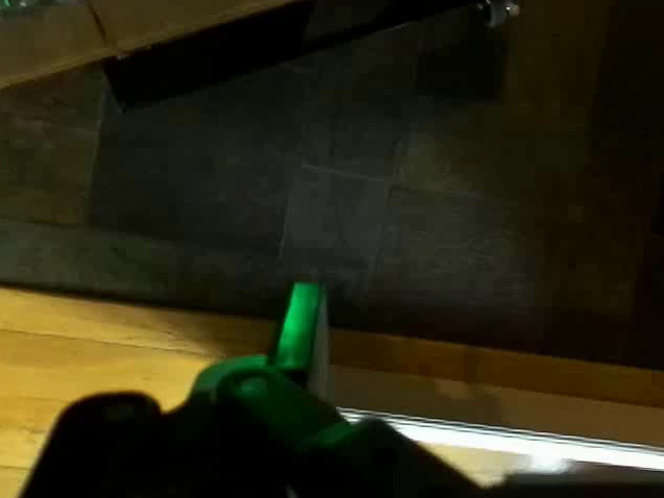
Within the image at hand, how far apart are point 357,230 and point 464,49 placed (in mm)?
326

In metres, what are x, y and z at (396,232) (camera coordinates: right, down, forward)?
(0.102, -0.026, 1.195)

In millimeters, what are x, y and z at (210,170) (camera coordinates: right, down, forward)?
(-181, -118, 1157)

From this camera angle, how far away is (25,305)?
3.789ft

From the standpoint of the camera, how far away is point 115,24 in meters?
0.468

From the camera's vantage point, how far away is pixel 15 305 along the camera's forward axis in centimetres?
115.4

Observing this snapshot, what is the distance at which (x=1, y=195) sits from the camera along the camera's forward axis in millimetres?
1140

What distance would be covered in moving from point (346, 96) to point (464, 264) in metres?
0.324

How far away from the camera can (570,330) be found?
4.077 feet

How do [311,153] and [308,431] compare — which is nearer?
[308,431]

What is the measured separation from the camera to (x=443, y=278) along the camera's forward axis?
3.981ft

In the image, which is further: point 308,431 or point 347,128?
point 347,128

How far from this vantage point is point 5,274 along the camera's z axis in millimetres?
1160

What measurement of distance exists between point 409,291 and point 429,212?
13.0cm

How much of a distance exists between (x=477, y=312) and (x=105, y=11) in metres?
0.880

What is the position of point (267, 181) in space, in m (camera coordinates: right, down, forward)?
(-0.096, -0.102, 1.166)

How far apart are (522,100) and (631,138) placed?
19.3 centimetres

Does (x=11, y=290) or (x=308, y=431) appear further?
(x=11, y=290)

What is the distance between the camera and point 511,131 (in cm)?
118.4

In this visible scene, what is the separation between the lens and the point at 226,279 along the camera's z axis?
1.186 meters

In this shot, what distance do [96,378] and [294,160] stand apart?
440 millimetres
